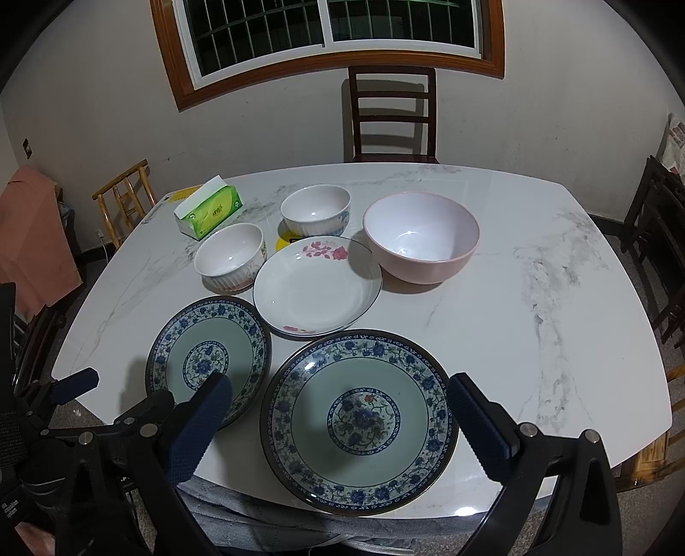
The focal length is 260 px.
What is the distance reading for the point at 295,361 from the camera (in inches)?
10.96

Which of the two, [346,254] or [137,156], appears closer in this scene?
[346,254]

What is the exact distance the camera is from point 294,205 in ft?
1.417

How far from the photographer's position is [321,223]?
14.65 inches

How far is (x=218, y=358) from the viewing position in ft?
1.009

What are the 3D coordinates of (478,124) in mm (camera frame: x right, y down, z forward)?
(651, -794, 896)

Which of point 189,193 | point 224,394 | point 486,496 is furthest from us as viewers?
point 189,193

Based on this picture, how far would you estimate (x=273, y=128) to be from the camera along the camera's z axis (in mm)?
1017

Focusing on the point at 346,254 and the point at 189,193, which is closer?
the point at 346,254

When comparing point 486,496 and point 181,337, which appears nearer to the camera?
point 486,496

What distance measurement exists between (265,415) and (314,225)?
264 millimetres

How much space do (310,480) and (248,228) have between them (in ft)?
1.171

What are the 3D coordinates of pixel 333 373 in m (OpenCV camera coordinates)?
(-0.005, 0.084, 0.279)

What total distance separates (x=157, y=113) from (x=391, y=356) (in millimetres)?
1552

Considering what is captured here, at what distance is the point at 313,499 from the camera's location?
0.609 ft

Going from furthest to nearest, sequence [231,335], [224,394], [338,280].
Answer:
[338,280]
[231,335]
[224,394]

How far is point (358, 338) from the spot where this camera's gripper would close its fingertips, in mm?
162

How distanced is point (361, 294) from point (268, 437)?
0.210 meters

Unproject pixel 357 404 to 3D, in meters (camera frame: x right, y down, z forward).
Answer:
(0.020, 0.112, 0.255)

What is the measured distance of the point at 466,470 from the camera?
0.196 m

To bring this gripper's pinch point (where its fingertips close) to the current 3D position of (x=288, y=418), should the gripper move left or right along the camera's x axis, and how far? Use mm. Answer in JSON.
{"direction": "left", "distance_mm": 53}

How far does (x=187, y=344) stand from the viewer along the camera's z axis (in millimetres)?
325

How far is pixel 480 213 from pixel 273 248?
399 millimetres

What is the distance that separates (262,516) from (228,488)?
0.160ft

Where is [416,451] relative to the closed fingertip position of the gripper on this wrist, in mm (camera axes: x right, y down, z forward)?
(74, 114, 84)

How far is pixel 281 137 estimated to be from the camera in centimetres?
105.7

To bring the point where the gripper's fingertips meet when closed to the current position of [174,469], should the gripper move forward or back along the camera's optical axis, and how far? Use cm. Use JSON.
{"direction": "back", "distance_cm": 7.6}
